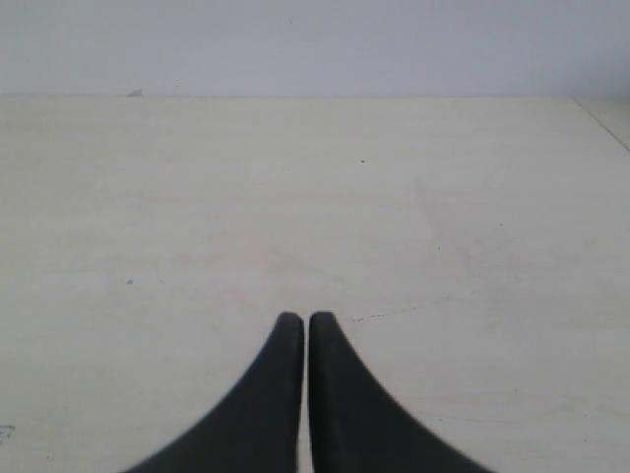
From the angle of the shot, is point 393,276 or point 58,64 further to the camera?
point 58,64

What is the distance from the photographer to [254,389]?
8.1 centimetres

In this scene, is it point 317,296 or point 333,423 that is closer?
point 333,423

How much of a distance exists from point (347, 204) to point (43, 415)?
28.6 centimetres

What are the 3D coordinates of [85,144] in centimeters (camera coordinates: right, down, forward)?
(-25.5, -8.0, 54.6)

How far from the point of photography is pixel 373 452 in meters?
0.063

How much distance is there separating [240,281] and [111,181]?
0.201 meters

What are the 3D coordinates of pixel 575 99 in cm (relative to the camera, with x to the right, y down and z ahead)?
(35.4, -15.8, 66.4)

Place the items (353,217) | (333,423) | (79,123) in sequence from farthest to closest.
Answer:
(79,123) > (353,217) > (333,423)

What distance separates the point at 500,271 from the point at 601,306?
0.072 m

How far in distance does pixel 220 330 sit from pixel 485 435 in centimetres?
17.7

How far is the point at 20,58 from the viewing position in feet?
2.041

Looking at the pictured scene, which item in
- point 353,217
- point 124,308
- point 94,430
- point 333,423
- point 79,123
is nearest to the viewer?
point 333,423

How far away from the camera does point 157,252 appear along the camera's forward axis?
1.312 ft

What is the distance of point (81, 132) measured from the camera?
568 mm

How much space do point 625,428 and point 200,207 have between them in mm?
357

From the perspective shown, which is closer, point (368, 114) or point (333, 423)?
point (333, 423)

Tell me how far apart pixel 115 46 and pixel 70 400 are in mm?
466

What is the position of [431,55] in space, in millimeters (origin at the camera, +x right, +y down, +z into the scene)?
(151, -205, 624)

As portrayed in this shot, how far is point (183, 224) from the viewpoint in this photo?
0.430 m

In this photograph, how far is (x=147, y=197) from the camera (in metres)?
0.464

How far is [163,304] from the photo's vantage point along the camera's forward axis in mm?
354

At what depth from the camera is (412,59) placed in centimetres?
62.6
